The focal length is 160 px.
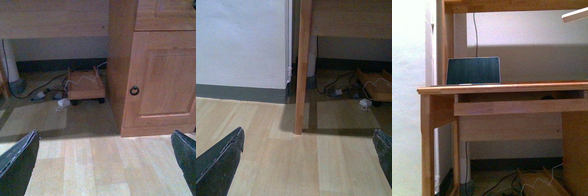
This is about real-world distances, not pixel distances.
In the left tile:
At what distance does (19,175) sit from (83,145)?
0.768m

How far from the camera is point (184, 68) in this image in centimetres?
72.0

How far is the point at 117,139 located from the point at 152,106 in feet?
0.807

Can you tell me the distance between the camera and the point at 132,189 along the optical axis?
0.625 metres

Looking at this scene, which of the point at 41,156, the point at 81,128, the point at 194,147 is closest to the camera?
the point at 194,147

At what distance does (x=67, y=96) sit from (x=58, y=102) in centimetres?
11.9

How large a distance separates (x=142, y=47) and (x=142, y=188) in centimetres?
55.3

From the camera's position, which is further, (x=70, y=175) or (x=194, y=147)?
(x=70, y=175)

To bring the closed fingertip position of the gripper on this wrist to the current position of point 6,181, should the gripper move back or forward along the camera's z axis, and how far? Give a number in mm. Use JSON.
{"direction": "back", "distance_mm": 34}

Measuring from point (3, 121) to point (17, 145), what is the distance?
106.0 cm

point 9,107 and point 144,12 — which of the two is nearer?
point 144,12

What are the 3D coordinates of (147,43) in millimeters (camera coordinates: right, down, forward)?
(192, -212, 647)

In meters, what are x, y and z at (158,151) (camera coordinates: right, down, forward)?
(0.290, 0.256, 0.786)

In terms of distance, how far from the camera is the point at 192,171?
0.084m

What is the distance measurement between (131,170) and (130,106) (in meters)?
0.287

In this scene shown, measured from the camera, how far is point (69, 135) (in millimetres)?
875

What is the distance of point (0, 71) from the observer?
1117 millimetres

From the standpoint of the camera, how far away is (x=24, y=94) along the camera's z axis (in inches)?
50.56

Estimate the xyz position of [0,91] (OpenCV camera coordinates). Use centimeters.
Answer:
(-70.3, -4.6, 113.7)

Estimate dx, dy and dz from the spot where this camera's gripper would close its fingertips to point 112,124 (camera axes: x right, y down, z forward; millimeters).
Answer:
(81, 129, 858)

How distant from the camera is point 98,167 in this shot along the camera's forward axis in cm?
70.3

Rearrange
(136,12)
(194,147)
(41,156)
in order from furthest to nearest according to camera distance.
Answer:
(41,156)
(136,12)
(194,147)

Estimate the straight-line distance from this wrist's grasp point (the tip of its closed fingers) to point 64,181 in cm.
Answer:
63.9

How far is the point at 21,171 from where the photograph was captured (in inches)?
3.05

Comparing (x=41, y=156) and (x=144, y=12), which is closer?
(x=144, y=12)

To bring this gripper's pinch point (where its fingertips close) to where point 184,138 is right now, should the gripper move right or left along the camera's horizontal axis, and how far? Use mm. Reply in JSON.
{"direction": "right", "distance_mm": 44}

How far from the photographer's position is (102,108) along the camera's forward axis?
1095 millimetres
